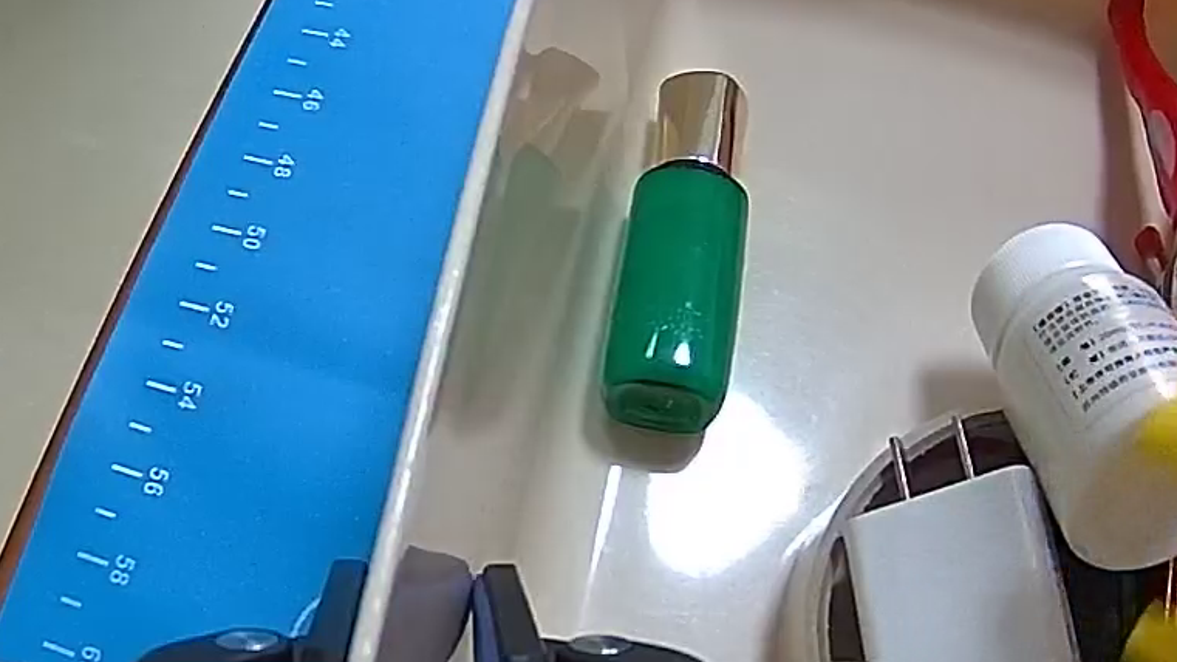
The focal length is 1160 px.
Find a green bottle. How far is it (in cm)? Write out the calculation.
Position in the image: (676, 282)
Endpoints: (620, 245), (744, 263)
Span in the image = sqrt((744 - 620)^2 + (263 - 245)^2) = 125 px
Actual span: about 2.4 cm
Distance from the camera = focal length * actual span / span in the image = 1160 * 2.4 / 125 = 22.3 cm
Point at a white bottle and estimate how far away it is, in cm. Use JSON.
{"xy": [1101, 375], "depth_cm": 15.6}
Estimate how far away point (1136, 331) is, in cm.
15.7
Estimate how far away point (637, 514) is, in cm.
21.3
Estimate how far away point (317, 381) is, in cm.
22.9
